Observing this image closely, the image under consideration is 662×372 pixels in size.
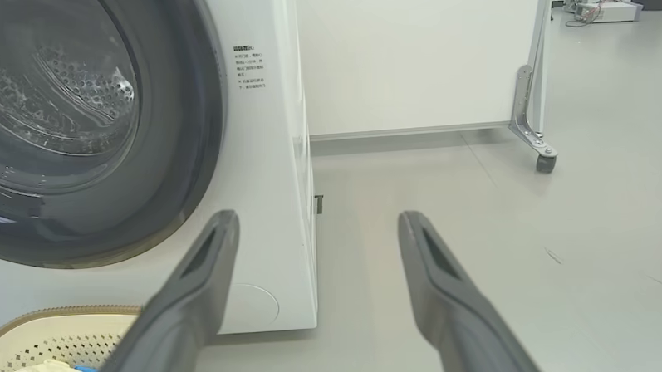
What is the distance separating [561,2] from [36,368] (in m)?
3.654

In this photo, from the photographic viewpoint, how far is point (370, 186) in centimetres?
111.9

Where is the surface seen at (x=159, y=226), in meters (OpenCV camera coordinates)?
(-0.210, 0.047, 0.478)

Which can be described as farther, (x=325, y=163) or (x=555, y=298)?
(x=325, y=163)

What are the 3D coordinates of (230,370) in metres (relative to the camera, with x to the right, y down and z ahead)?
(-0.164, 0.298, 0.630)

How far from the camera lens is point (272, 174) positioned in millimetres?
508

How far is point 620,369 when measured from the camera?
0.605 metres

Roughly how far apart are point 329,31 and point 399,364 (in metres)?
0.811

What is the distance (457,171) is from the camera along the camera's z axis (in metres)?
1.155

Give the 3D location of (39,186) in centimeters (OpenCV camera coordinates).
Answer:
(-38.2, -0.1, 50.4)

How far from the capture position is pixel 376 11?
104.6 centimetres

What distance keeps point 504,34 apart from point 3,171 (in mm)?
1115

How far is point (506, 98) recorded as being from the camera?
118.1cm

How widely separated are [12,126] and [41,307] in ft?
0.947

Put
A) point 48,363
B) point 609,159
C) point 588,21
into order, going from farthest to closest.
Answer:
1. point 588,21
2. point 609,159
3. point 48,363

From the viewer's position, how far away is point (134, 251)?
498 millimetres

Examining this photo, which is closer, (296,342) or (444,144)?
(296,342)

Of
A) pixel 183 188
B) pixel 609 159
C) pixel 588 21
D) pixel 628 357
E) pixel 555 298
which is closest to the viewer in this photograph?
pixel 183 188

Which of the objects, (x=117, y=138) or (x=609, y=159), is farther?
(x=609, y=159)

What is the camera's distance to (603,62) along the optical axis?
1946 millimetres

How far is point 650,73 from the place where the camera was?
1.763m

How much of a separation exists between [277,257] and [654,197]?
93.6 cm

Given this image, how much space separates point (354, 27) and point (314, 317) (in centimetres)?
74.6
